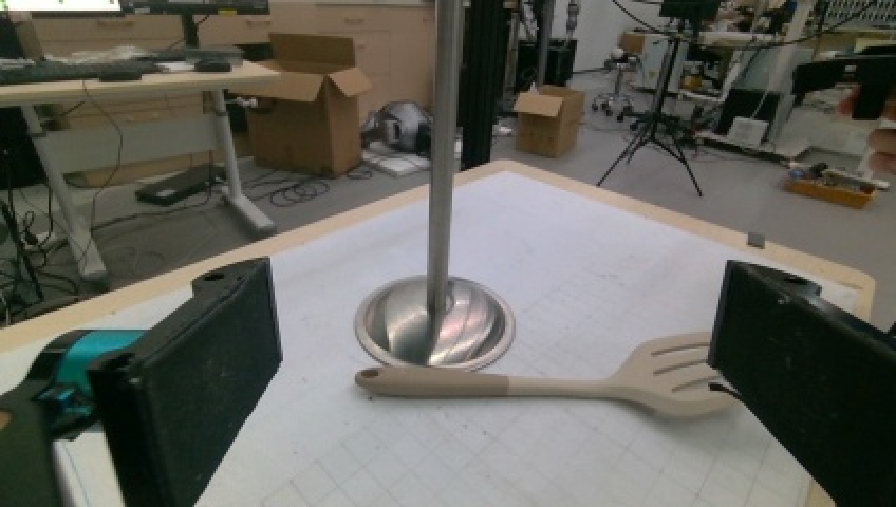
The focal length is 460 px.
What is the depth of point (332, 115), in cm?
228.3
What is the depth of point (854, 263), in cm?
192.3
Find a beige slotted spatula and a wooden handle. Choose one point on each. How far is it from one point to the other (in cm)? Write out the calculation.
Beige slotted spatula: pixel (660, 379), depth ≈ 34.7 cm
Wooden handle: pixel (394, 381), depth ≈ 34.6 cm
Difference in the image plane ≈ 20.2 cm
Depth difference = 34.7 − 34.6 = 0.1 cm
Straight-line distance = √(difference in the image plane² + depth difference²) = √(20.2² + 0.1²) = 20.2 cm
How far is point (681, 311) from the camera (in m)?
0.464
